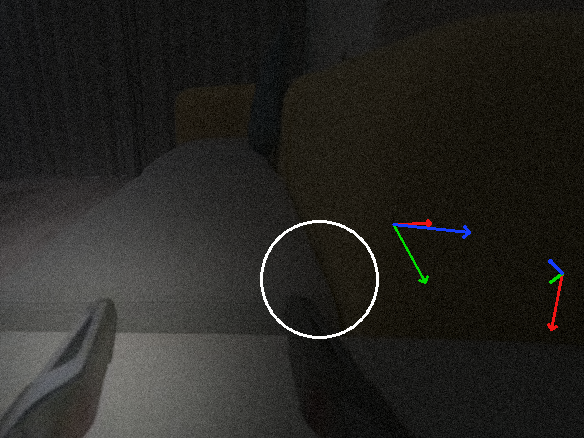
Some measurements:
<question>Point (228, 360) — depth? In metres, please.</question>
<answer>0.369 metres</answer>
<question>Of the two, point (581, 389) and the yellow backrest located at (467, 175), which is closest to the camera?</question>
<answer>point (581, 389)</answer>
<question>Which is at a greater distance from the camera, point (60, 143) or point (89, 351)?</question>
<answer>point (60, 143)</answer>
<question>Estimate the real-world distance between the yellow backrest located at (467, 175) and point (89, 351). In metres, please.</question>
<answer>0.482 metres</answer>
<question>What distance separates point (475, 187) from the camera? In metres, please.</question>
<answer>0.506 metres</answer>
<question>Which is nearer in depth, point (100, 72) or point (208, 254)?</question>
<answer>point (208, 254)</answer>
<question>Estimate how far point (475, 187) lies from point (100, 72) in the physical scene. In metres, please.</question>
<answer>3.630 metres</answer>
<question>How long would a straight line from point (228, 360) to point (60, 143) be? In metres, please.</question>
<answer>3.826 metres</answer>
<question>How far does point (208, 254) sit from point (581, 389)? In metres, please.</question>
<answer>0.478 metres</answer>
